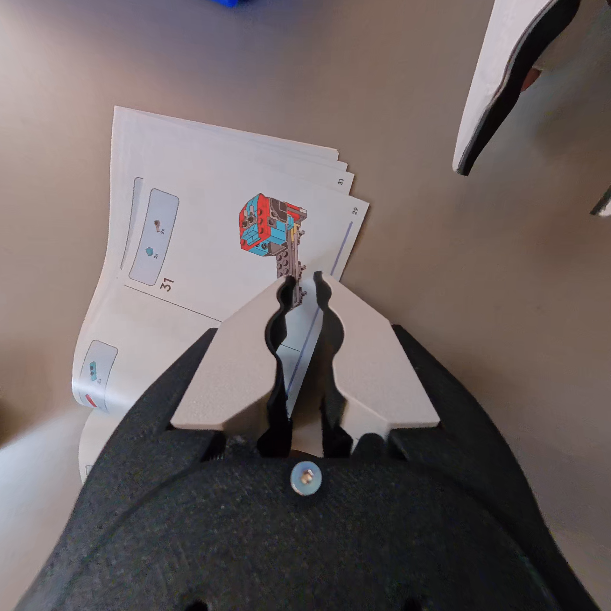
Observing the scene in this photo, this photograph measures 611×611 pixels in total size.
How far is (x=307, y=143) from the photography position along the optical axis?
141 mm

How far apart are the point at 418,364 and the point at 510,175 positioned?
131 millimetres

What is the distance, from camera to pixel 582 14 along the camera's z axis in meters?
0.096

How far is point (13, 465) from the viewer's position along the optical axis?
191 millimetres

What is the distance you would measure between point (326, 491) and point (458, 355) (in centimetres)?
14.3

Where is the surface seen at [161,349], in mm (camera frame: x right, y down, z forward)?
(-83, 26, 148)

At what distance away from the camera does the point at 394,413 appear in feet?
0.217

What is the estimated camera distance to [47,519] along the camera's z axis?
199mm

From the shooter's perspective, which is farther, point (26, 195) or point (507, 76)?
point (26, 195)

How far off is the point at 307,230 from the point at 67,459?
9.37 inches

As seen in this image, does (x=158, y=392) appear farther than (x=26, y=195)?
No

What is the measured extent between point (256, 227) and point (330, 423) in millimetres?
134

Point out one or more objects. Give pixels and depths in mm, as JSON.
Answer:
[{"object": "open instruction booklet", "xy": [205, 205], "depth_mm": 150}]

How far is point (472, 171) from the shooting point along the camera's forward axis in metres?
0.140

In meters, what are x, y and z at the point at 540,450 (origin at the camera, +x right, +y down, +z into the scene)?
(0.154, 0.095, 0.168)

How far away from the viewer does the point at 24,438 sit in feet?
0.611

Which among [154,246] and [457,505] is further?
[154,246]

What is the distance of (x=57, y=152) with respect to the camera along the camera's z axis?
149 millimetres
